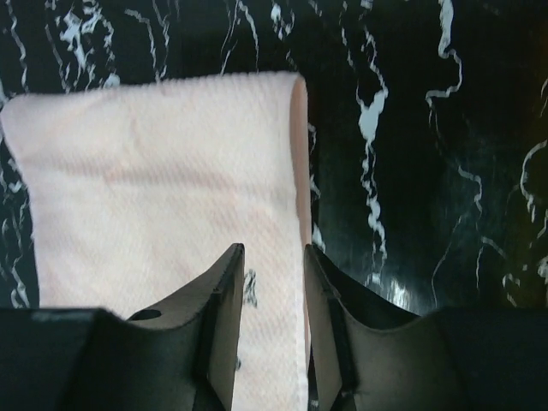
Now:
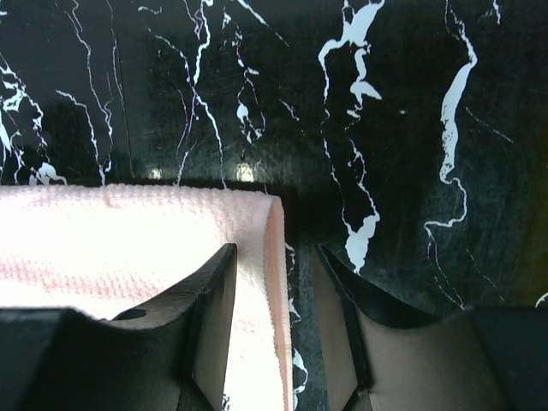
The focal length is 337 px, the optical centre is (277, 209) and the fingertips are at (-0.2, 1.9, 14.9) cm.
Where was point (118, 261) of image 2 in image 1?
[166, 150]
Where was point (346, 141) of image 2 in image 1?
[360, 29]
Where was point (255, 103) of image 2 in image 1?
[286, 3]
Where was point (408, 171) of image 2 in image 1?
[412, 49]
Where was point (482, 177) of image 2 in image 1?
[475, 45]
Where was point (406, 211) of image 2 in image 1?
[410, 84]
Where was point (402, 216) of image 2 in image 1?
[407, 89]
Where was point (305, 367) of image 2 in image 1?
[323, 241]
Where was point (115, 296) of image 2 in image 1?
[162, 182]
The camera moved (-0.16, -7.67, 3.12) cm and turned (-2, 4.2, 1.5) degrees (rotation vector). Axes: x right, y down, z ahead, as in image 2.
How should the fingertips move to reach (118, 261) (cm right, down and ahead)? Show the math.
Same point in image 1: (166, 150)
Lens distortion: small
Without the rotation = (166, 150) rotated by (2, -4.2, -1.5) degrees = (135, 139)
Disparity in y = 139 − 261 = -122 px
Pixels from centre = 139 − 209 = -70 px
Depth = (focal length × move down − pixels from centre × move ahead) / disparity = (337 × (-7.67) − (-70) × 3.12) / (-122) = (-2584.79 − (-218.4)) / (-122) = -2366.39 / (-122) = 19.4 cm
Right of the camera = (x − centre x) × depth / focal length = (118 − 277) × 19.4 / 337 = -9.2 cm
Down from the camera = (y − centre y) × depth / focal length = (261 − 209) × 19.4 / 337 = 3.0 cm
From the fingertips = (right, down, depth) − fingertips = (-9.2, 3.0, 19.4) − (-0.2, 1.9, 14.9) = (-9.0, 1.1, 4.5) cm
Between the fingers? no
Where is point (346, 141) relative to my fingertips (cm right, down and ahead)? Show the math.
Same point in image 1: (360, 29)
Lens distortion: small
Without the rotation = (360, 29) rotated by (2, -4.2, -1.5) degrees = (331, 15)
Disparity in y = 15 − 141 = -126 px
Pixels from centre = 15 − 209 = -194 px
Depth = (focal length × move down − pixels from centre × move ahead) / disparity = (337 × (-7.67) − (-194) × 3.12) / (-126) = (-2584.79 − (-605.28)) / (-126) = -1979.51 / (-126) = 15.7 cm
Right of the camera = (x − centre x) × depth / focal length = (346 − 277) × 15.7 / 337 = 3.2 cm
Down from the camera = (y − centre y) × depth / focal length = (141 − 209) × 15.7 / 337 = -3.2 cm
From the fingertips = (right, down, depth) − fingertips = (3.2, -3.2, 15.7) − (-0.2, 1.9, 14.9) = (3.4, -5.1, 0.8) cm
Between the fingers? no
